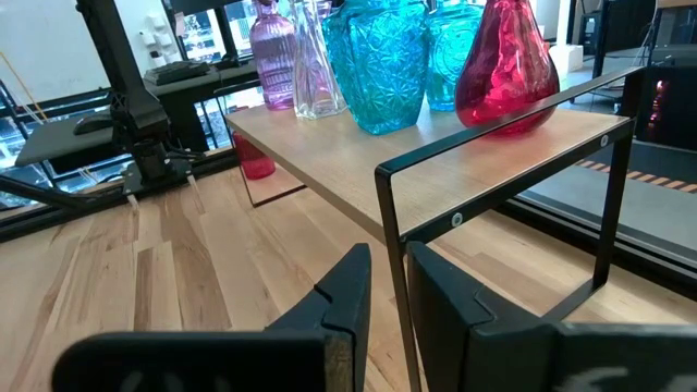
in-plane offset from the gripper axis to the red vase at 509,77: right by 8.8 centimeters and up by 4.8 centimeters
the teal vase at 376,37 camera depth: 25.2 centimeters
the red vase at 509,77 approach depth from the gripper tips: 14.4 centimeters
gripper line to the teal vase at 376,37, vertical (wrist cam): up by 7.4 centimeters
